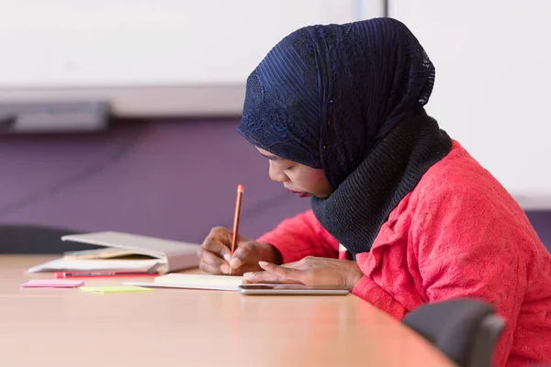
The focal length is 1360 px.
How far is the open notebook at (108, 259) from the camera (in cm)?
258.8
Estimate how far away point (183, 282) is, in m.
2.252
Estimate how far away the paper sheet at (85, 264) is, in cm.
250.9
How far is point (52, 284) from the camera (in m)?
2.282
